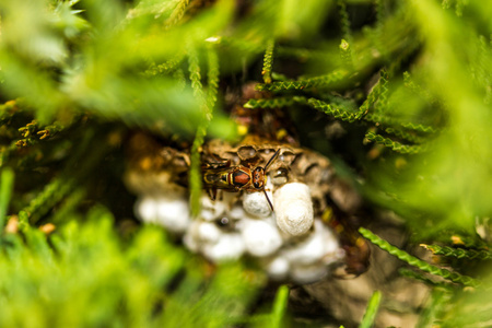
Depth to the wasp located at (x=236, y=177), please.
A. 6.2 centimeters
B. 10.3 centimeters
B.
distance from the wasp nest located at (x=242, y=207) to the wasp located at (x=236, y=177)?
0.7 centimeters
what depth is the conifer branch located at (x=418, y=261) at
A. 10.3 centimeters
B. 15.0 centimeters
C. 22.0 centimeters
A.
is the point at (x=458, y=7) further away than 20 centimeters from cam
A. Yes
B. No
B.
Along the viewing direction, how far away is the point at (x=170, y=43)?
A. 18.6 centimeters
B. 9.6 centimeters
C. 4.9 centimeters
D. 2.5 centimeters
B.
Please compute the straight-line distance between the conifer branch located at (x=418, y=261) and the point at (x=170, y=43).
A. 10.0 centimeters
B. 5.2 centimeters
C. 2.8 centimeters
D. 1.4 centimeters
B.
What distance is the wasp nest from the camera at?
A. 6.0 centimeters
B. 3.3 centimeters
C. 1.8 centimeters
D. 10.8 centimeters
D.
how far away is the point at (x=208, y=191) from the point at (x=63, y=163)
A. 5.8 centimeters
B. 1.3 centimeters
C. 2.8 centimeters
C.
